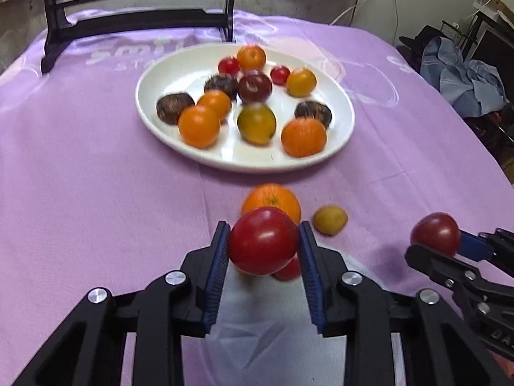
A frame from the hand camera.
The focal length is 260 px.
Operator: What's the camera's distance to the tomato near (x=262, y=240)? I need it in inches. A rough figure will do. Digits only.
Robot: 4
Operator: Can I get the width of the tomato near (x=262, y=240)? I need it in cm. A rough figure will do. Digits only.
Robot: 3
